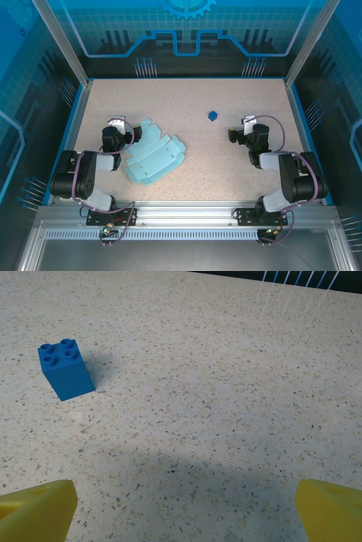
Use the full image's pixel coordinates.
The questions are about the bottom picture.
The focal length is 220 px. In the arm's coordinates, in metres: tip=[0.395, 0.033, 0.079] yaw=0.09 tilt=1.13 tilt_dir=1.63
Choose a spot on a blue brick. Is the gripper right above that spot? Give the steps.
Blue brick: pixel (64, 368)
Where the gripper would land: (179, 524)
Gap right in the image ≈ -0.095 m
Gap up in the image ≈ 0.106 m
Image right, in the arm's axes = (cos(yaw), sin(yaw)) = (cos(0.09), sin(0.09)) = (0.996, 0.090)
Image up, in the arm's axes = (-sin(yaw), cos(yaw)) = (-0.090, 0.996)
Move = gap right · image right + gap up · image up = -0.095 · (0.996, 0.090) + 0.106 · (-0.090, 0.996) = (-0.104, 0.097) m
Goal = tip + move = (0.395, 0.033) + (-0.104, 0.097) = (0.291, 0.130) m
Distance to move = √((-0.104)² + 0.097²) = 0.142 m
Lined up (within 0.02 m)? 0.142 ≥ 0.02, so no
